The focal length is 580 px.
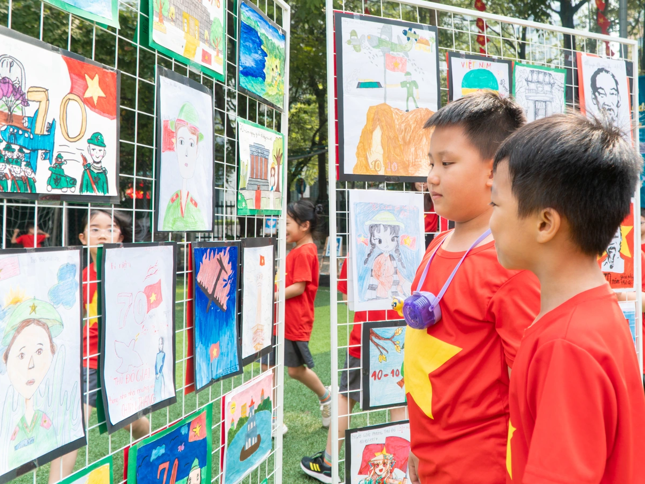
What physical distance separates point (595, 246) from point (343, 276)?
1.86 meters

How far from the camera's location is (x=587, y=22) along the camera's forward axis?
9.95 m

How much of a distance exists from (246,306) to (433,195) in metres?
0.83

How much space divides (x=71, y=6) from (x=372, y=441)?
1.87m

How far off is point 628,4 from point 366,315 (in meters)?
10.5

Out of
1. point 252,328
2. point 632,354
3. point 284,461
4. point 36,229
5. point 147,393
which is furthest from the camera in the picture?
point 284,461

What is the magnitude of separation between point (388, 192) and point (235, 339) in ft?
2.76

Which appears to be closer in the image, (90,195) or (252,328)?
(90,195)

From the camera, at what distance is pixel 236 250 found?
1953 mm

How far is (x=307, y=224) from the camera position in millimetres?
4015

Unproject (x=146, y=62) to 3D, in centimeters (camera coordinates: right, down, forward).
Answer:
(-173, -176, 571)

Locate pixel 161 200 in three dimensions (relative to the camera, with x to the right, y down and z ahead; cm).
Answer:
(-42, -11, 151)

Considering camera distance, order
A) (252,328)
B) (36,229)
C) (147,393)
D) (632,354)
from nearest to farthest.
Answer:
1. (632,354)
2. (36,229)
3. (147,393)
4. (252,328)

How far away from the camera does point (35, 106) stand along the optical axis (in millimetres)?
1121

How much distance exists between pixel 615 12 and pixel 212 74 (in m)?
10.1

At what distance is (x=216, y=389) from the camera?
4.10m

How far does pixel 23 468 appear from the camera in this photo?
1.12 meters

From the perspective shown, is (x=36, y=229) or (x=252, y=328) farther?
(x=252, y=328)

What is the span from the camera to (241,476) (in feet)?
6.78

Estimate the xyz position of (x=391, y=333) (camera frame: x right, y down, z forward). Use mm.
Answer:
(281, 372, 2358)

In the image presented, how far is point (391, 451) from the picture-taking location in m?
2.41

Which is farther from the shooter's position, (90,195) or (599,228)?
(90,195)

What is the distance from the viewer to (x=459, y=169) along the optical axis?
149cm
